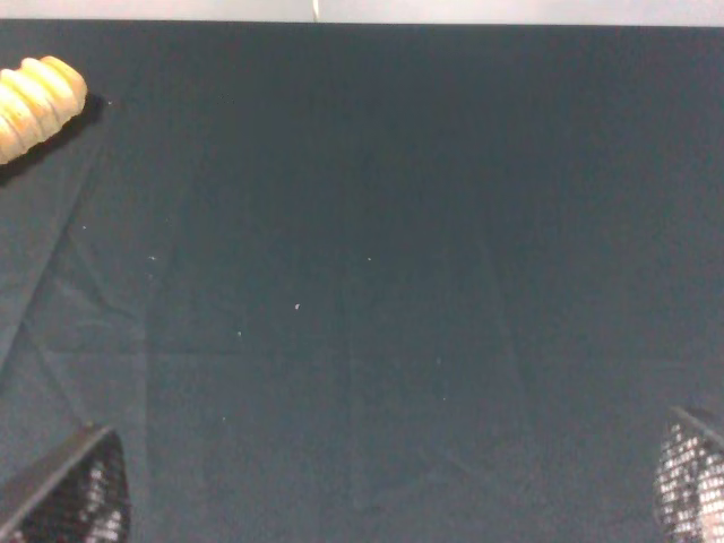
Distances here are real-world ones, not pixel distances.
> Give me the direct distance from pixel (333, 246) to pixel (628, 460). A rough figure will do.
The distance of pixel (333, 246) from pixel (628, 460) is about 0.23m.
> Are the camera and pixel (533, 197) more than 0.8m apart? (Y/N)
N
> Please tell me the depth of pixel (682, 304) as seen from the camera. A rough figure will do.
The distance from the camera to pixel (682, 304) is 0.44m.
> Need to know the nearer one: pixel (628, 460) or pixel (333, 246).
From the camera's viewpoint, the closer of pixel (628, 460) and pixel (333, 246) is pixel (628, 460).
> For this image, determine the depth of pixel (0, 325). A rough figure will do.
The distance from the camera to pixel (0, 325) comes out to 0.44m.
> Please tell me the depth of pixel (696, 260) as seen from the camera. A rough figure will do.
From the viewpoint of this photo, pixel (696, 260) is 0.46m away.
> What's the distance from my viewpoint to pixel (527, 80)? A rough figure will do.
From the viewpoint of this photo, pixel (527, 80) is 0.59m away.
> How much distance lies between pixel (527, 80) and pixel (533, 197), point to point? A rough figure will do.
The direct distance between pixel (527, 80) and pixel (533, 197) works out to 0.14m.
